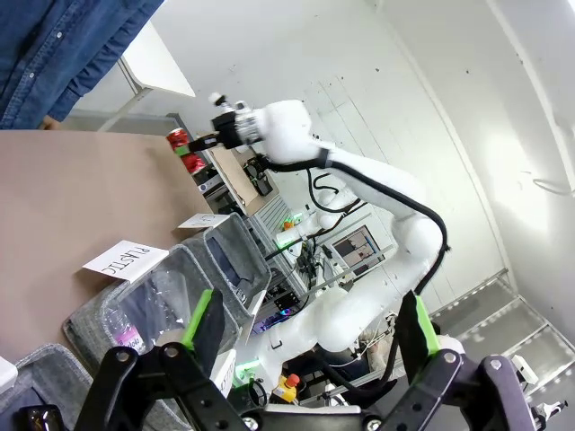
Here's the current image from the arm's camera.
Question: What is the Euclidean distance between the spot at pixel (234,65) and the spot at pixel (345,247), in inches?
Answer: The actual distance between the spot at pixel (234,65) and the spot at pixel (345,247) is close to 85.9 inches.

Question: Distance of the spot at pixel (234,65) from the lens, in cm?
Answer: The distance from the camera to the spot at pixel (234,65) is 314.5 centimetres.

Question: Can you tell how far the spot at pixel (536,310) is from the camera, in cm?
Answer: The camera sees the spot at pixel (536,310) at a depth of 260.0 centimetres.

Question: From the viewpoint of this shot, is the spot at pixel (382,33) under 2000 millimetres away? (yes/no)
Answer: no

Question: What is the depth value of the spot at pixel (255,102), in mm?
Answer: The distance from the camera to the spot at pixel (255,102) is 3270 millimetres.

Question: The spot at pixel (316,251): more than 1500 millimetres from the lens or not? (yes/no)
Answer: yes

